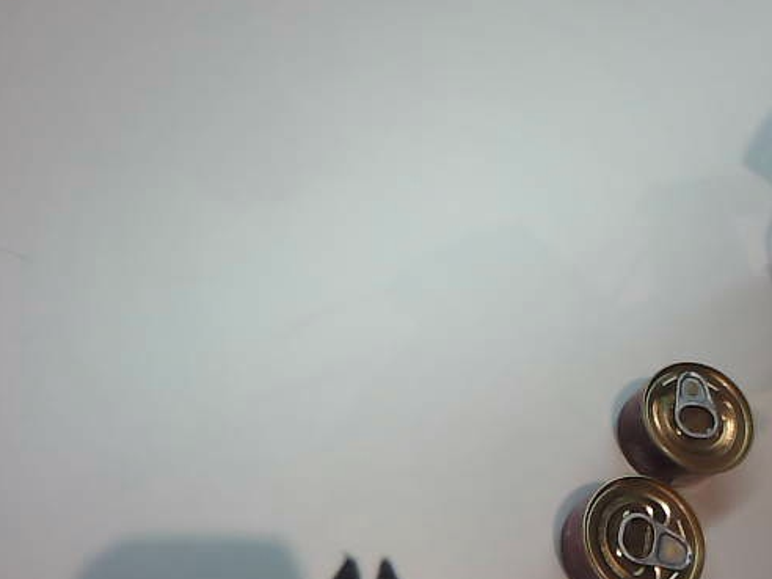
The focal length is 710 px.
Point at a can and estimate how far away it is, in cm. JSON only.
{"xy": [633, 540], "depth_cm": 30.6}
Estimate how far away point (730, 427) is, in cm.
33.5
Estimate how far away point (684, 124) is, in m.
0.466
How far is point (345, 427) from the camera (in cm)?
34.6
